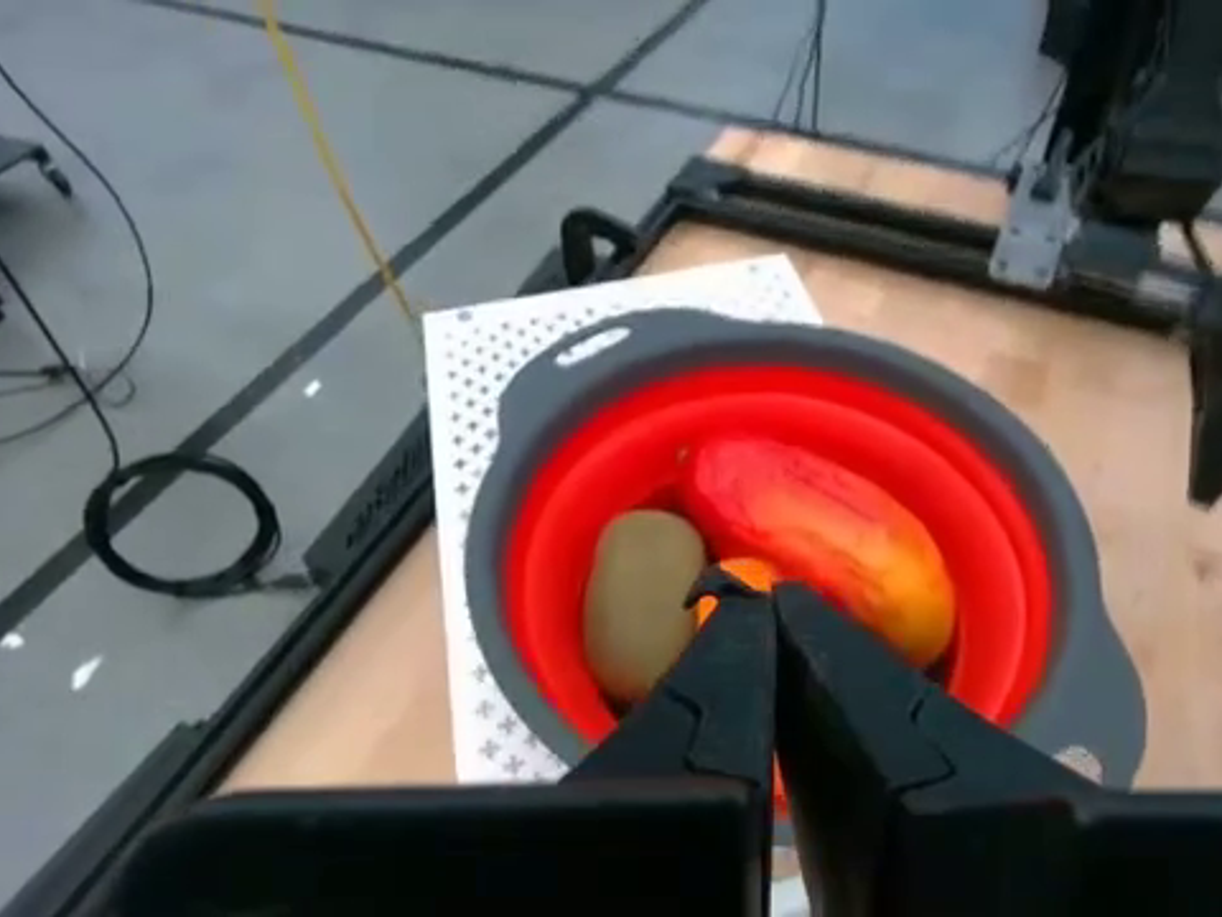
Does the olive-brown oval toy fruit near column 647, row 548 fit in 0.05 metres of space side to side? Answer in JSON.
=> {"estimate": true}
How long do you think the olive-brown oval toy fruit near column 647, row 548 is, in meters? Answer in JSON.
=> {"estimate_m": 0.070}
